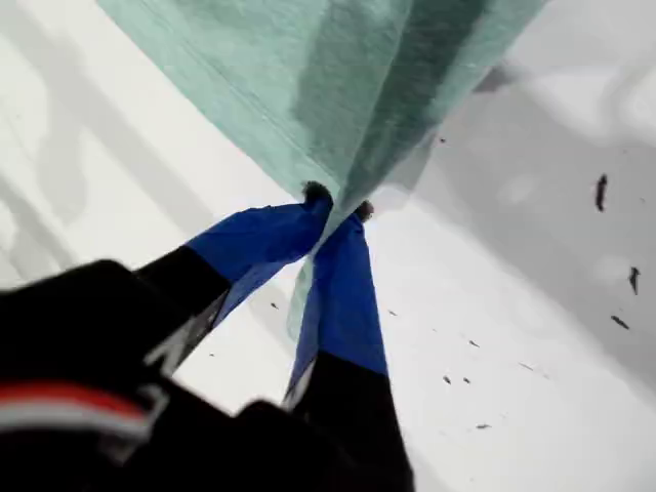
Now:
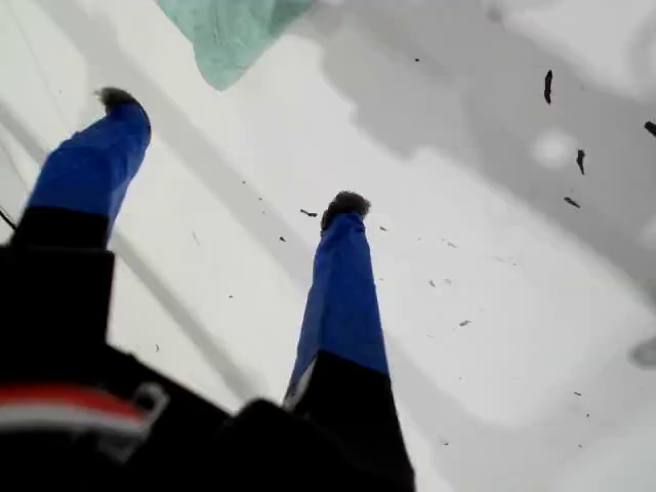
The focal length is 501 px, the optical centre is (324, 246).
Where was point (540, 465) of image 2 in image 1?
out of view
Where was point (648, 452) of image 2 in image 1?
out of view
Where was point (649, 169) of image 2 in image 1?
out of view
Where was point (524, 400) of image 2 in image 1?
out of view
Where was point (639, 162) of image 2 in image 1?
out of view
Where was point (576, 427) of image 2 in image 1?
out of view
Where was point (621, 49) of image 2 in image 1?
out of view
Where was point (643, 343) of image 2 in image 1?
out of view
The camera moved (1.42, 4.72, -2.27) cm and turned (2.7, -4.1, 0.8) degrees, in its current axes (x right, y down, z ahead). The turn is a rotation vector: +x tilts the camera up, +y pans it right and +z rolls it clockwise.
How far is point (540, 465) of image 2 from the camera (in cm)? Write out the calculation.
Match in image 1: out of view, so can't triangulate
Depth ≈ 25.4 cm
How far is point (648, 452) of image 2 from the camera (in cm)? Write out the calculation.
Match in image 1: out of view, so can't triangulate
Depth ≈ 21.6 cm
